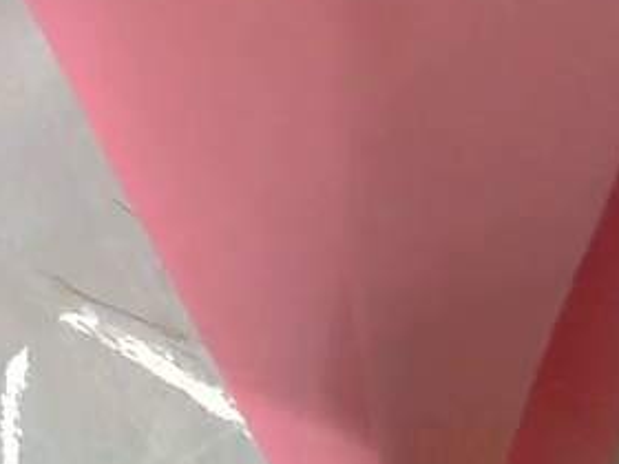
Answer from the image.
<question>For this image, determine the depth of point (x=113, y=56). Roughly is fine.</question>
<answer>Around 11cm.</answer>
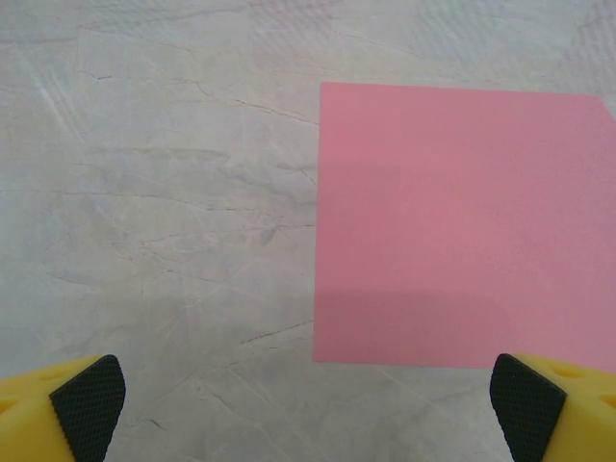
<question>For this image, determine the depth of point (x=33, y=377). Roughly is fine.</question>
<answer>Around 8cm.</answer>
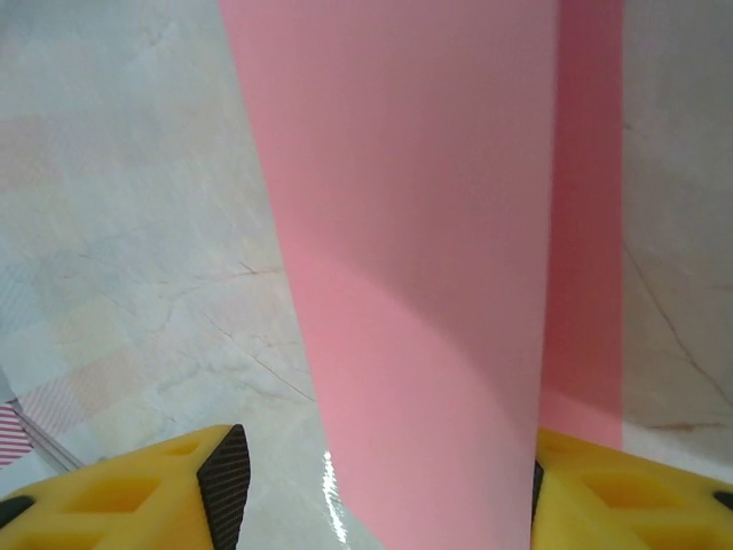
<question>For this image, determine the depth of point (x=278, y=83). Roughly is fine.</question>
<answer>Around 12cm.</answer>
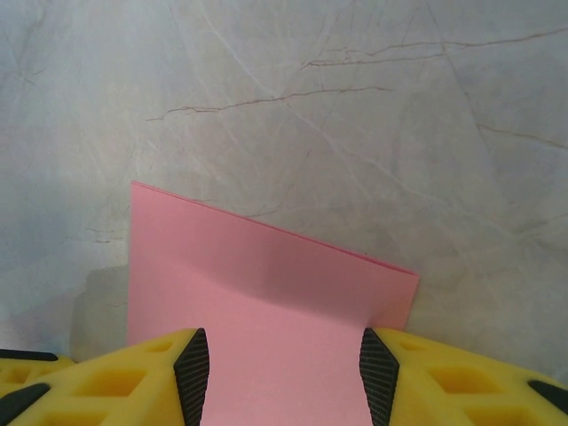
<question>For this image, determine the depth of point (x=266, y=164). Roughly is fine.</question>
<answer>Around 9cm.</answer>
